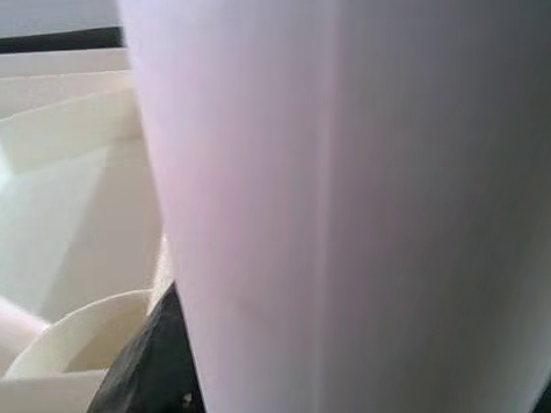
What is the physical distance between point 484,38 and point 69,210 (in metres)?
0.222

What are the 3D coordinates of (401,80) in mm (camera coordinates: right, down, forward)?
(12, -12, 44)

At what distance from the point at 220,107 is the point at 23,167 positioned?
25.3cm

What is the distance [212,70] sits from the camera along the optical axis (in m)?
0.049

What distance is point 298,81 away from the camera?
0.046 metres

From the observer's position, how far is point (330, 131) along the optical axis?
1.87 inches

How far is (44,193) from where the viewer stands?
0.244m

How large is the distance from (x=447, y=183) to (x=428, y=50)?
0.044 ft

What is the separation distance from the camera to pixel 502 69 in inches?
1.70

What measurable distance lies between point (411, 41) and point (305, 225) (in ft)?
0.071

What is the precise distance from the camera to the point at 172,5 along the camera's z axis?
0.160 ft

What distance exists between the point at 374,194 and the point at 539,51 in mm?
20

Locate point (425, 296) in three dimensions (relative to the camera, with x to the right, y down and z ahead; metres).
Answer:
(0.017, 0.010, 0.053)

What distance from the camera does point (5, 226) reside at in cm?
22.4

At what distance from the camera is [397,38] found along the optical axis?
0.142 feet

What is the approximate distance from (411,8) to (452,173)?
0.054 feet

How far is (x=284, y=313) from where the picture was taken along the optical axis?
0.057 m

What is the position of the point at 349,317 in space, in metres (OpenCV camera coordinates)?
(0.009, 0.013, 0.056)
